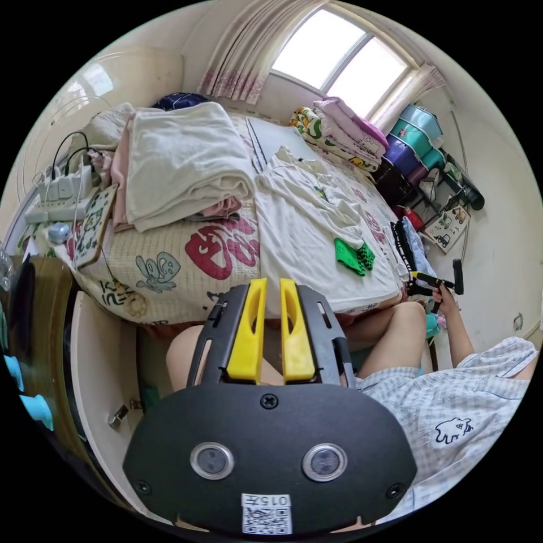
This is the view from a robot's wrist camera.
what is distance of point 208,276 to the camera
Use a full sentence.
In camera coordinates, point 208,276 has a depth of 28.6 cm.

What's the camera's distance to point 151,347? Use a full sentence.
Measured from the camera, point 151,347 is 53.7 cm away.

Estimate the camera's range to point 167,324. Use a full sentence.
The z-distance from the camera to point 167,324 is 35.5 cm.

